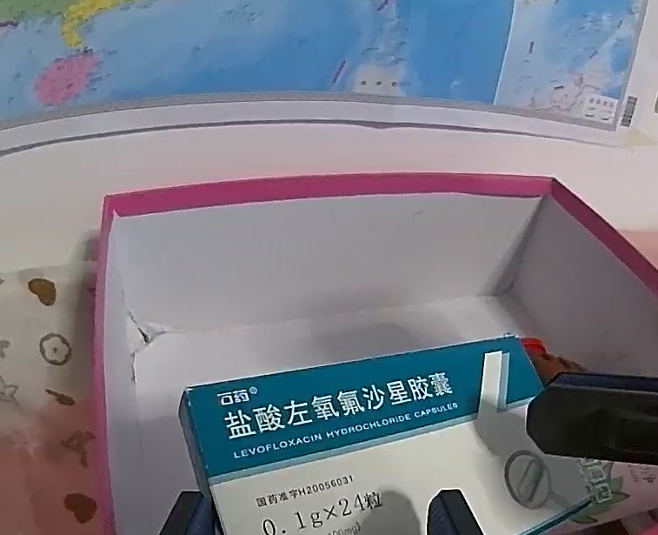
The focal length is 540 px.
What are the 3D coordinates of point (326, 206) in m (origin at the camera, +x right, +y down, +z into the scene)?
(-0.001, -0.035, 0.308)

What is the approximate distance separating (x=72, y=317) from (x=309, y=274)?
14.9 centimetres

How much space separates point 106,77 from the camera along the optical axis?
0.27m

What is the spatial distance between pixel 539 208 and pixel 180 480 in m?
0.29

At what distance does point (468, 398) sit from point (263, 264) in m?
0.20

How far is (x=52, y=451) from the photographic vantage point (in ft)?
0.82

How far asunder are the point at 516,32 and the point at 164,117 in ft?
0.76

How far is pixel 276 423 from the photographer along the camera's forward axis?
122 millimetres

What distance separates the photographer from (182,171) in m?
0.31

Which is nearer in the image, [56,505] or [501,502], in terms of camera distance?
[501,502]

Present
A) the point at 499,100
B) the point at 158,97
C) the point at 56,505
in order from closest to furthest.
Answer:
the point at 56,505 → the point at 158,97 → the point at 499,100

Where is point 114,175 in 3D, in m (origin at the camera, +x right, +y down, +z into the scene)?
(-0.126, -0.058, 0.299)

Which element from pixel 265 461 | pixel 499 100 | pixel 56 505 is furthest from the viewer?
pixel 499 100

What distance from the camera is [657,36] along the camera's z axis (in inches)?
13.71

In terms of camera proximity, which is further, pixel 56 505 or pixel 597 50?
pixel 597 50

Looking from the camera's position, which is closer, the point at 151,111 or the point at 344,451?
the point at 344,451

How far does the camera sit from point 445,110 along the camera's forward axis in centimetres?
34.2

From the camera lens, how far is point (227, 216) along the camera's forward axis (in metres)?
0.29

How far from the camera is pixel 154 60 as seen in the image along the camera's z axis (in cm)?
27.1

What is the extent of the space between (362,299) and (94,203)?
0.599ft

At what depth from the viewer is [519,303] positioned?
38.5 cm

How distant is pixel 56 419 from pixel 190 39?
0.739 ft

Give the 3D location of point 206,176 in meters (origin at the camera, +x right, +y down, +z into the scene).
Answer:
(-0.074, -0.057, 0.320)
